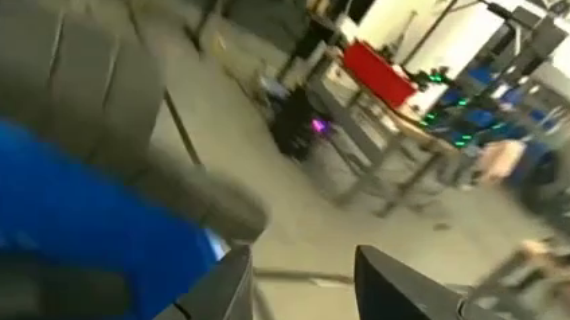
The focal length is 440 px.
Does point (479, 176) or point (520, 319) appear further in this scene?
point (479, 176)

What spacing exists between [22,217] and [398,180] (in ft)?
12.400

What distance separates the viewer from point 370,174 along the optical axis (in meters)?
3.439

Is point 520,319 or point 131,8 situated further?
point 131,8

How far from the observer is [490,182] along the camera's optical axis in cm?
443.6

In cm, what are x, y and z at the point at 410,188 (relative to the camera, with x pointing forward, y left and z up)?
(378.3, -107.7, -25.2)

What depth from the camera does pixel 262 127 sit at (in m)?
3.994

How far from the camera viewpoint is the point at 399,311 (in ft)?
0.260

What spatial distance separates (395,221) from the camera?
157.21 inches

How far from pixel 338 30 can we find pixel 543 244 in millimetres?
2740

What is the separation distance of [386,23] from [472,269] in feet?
8.719

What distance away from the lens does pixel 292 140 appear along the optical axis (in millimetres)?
3703

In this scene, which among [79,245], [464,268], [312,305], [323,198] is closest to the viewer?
[79,245]

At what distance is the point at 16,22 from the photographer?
210mm

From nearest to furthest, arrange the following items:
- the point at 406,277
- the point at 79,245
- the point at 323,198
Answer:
1. the point at 406,277
2. the point at 79,245
3. the point at 323,198

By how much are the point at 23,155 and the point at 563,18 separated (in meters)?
5.258

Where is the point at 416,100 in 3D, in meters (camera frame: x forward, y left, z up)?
(3.730, -1.094, 0.495)

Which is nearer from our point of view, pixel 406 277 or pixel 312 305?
pixel 406 277

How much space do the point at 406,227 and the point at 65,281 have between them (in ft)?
12.335

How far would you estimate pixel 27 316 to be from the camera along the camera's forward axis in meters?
0.464

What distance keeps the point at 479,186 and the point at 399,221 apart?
39.61 inches

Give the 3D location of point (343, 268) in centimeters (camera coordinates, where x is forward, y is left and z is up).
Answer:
(282.6, -38.0, -70.5)

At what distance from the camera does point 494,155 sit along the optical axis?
4.229m
